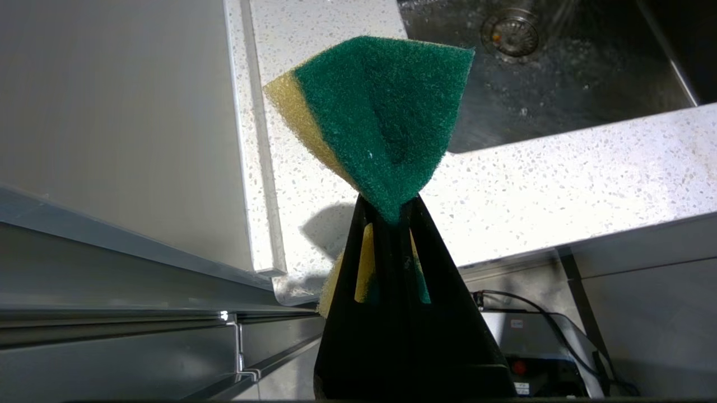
If you stretched a string from the point at (601, 35) straight to the point at (286, 295), how long would it be?
[a] 1.54 metres
[b] 0.73 metres
[b]

what depth is the point at (145, 313) at
[a] 0.09 metres
[b] 0.19 metres
[b]

Tell me how far into the scene the point at (291, 36) sits, measured from the camera.
[a] 0.37 metres
[b] 0.20 metres
[c] 0.67 metres
[a]

camera to the point at (286, 295) distance pls
[a] 0.59 metres
[b] 0.08 metres
[c] 0.15 metres
[d] 0.30 metres
[d]

How far into the scene is the point at (601, 35), counting from the camera?
[a] 0.66 metres
[b] 1.22 metres
[a]

